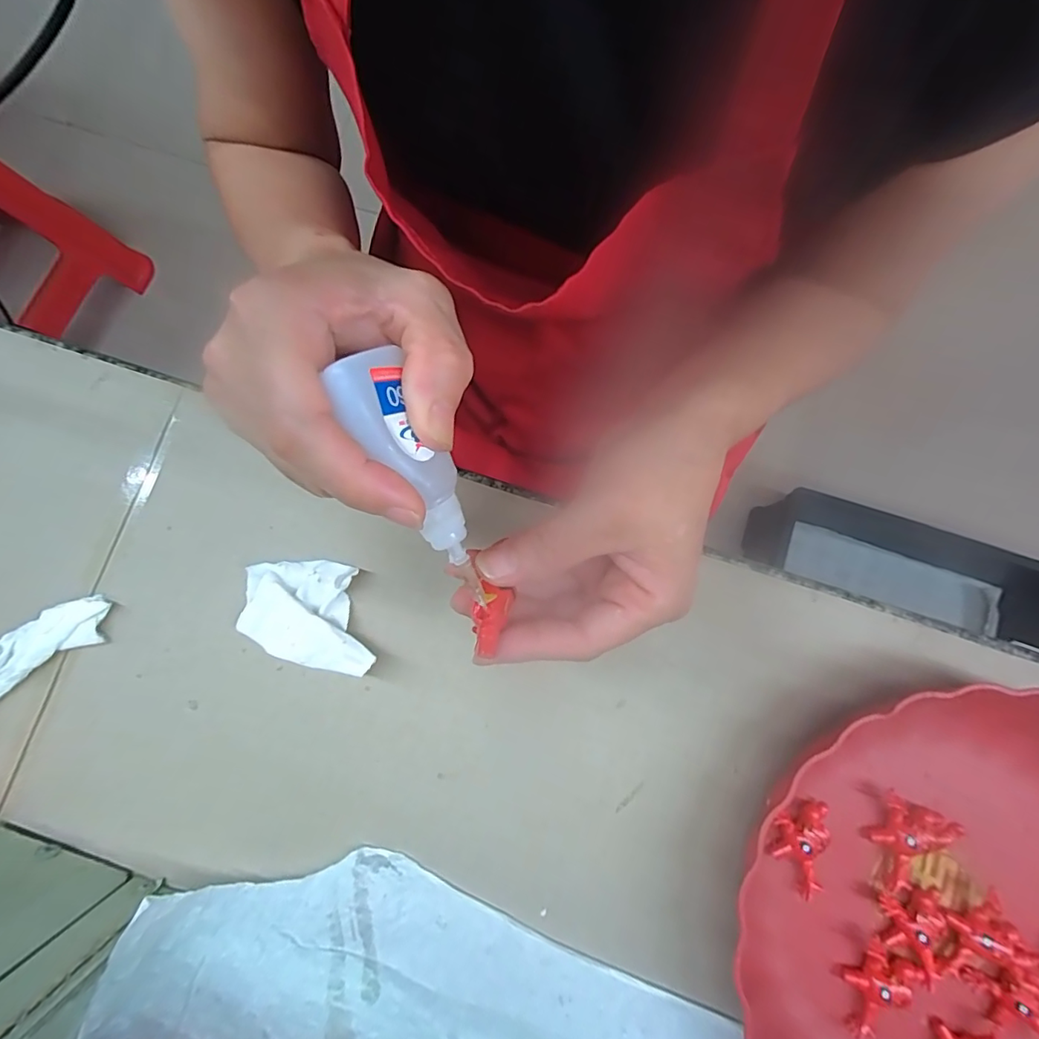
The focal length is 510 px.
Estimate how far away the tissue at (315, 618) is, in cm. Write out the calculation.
Edge pixels: (246, 569), (375, 662)
Physical span ~ 9.0 cm
Span in the image = sqrt((375 - 246)**2 + (662 - 569)**2) = 159 px
Depth = focal length * physical span / span in the image = 510 * 9.0 / 159 = 28.9 cm
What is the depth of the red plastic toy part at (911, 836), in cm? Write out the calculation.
Edge pixels: (884, 888), (958, 824)
Physical span ~ 5.3 cm
Span in the image = sqrt((958 - 884)**2 + (888 - 824)**2) = 98 px
Depth = focal length * physical span / span in the image = 510 * 5.3 / 98 = 27.6 cm
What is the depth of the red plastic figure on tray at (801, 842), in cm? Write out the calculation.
Edge pixels: (822, 801), (804, 899)
Physical span ~ 5.3 cm
Span in the image = sqrt((822 - 804)**2 + (899 - 801)**2) = 100 px
Depth = focal length * physical span / span in the image = 510 * 5.3 / 100 = 27.0 cm
